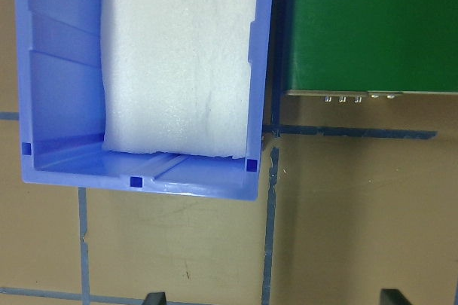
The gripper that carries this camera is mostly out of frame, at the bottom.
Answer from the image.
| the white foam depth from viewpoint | 386 millimetres |
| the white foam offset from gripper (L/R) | left 86 millimetres |
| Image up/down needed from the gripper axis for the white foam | up |
